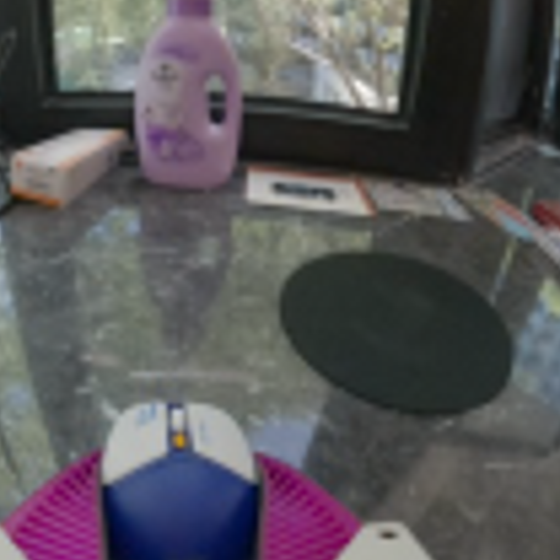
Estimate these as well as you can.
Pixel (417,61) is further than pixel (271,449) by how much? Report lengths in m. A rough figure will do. 0.33
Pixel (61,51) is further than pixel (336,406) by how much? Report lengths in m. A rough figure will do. 0.29
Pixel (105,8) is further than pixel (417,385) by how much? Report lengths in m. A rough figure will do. 0.24
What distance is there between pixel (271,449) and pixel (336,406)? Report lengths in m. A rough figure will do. 0.06
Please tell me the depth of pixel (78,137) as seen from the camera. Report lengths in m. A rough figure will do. 0.57
